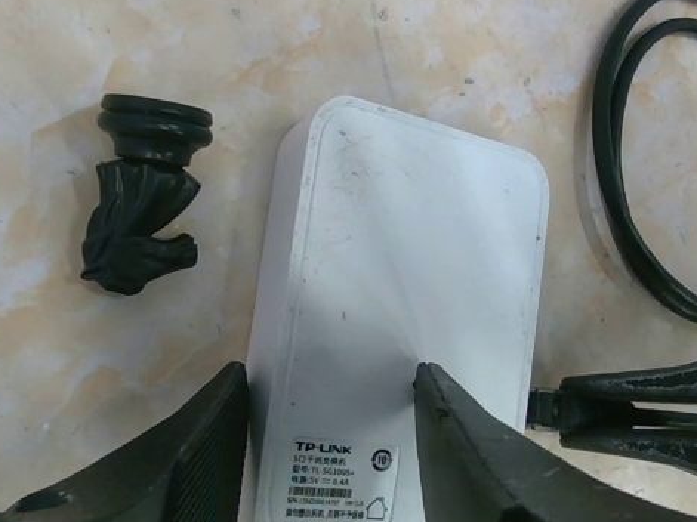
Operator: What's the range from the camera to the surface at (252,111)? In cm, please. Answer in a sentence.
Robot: In this image, the depth of the surface at (252,111) is roughly 16.1 cm.
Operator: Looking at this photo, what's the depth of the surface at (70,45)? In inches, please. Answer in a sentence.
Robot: From the viewpoint of this photo, the surface at (70,45) is 5.7 in away.
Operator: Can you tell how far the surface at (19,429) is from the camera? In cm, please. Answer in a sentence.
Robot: The surface at (19,429) is at a depth of 13.3 cm.
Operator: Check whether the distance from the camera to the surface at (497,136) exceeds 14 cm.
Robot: yes
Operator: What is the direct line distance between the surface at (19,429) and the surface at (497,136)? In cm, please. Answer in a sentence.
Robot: From the surface at (19,429) to the surface at (497,136) it is 15.0 cm.
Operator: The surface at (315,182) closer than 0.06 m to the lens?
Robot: no
